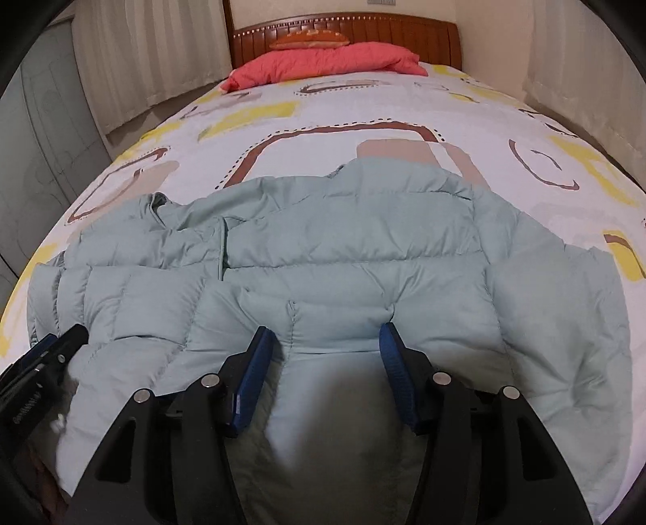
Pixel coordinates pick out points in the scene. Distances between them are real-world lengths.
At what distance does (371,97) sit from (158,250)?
1.565ft

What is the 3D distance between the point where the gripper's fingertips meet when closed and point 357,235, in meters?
0.059

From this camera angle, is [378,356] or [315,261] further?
[315,261]

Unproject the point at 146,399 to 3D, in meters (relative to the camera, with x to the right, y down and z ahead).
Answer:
(-0.057, 0.041, 0.055)

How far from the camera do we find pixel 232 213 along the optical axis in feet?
0.526

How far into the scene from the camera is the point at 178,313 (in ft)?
0.368

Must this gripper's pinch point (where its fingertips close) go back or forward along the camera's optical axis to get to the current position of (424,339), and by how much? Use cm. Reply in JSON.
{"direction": "back", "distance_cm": 2.9}

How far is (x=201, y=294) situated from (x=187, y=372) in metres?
0.044

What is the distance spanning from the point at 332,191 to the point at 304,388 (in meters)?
0.121

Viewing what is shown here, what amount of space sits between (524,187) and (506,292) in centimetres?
17.8

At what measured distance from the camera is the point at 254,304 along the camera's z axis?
0.115 meters

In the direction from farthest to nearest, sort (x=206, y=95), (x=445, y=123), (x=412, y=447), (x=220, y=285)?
(x=206, y=95) > (x=445, y=123) > (x=220, y=285) > (x=412, y=447)

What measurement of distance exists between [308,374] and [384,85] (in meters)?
0.691

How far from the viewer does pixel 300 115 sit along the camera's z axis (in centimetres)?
35.3

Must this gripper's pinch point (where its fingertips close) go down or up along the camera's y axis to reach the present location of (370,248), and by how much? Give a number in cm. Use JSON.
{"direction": "up", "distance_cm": 4.9}

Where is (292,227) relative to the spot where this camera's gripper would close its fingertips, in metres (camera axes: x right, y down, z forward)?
(-0.022, -0.063, 0.015)

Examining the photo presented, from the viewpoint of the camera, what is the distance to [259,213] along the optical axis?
0.157 meters

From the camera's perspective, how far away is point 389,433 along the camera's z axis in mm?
79

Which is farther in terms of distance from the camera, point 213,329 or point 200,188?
point 200,188

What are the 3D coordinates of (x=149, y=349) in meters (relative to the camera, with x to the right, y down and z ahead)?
(-0.094, 0.041, 0.101)

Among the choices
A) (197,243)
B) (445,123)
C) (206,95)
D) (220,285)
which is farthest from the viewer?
(206,95)

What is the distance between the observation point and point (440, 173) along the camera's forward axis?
0.151 metres

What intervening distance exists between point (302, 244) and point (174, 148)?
424 mm

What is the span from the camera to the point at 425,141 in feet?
0.828

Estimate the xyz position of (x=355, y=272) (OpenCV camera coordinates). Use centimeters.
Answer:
(1.4, 0.1, 12.2)

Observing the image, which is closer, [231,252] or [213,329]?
[213,329]

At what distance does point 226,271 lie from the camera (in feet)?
0.428
